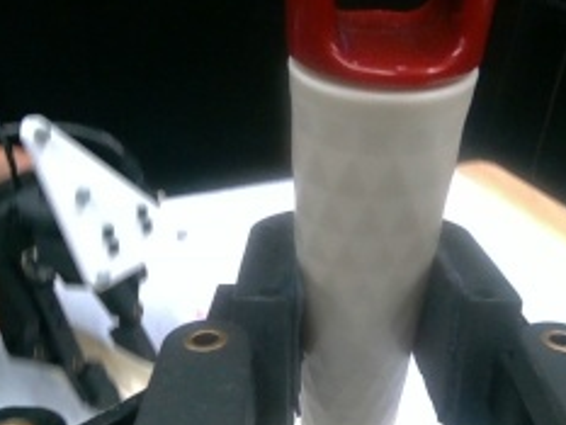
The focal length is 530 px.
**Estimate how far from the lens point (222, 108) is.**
Around 46.1 in.

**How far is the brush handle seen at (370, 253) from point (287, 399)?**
Around 1.0 in.

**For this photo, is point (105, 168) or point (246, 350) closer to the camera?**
Point (246, 350).

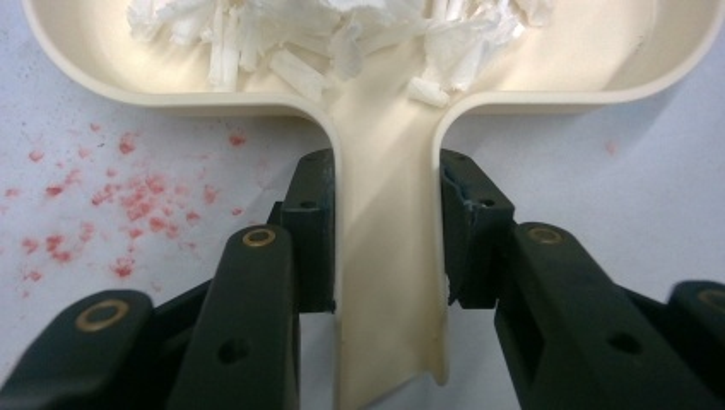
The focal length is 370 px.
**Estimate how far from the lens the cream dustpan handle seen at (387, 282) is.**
Around 3.8 in.

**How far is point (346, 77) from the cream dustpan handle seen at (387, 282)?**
Around 2.2 in.

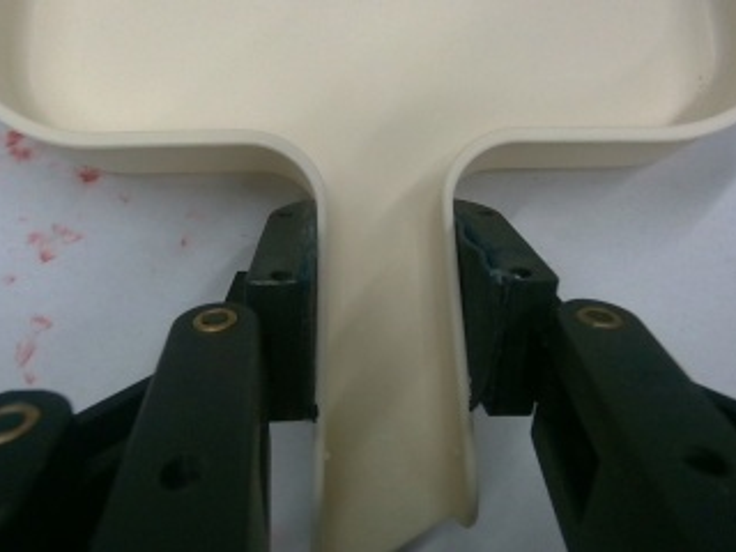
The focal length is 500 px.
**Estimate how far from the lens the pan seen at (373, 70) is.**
Around 4.4 in.

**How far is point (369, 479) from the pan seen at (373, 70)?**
Around 3.4 in.

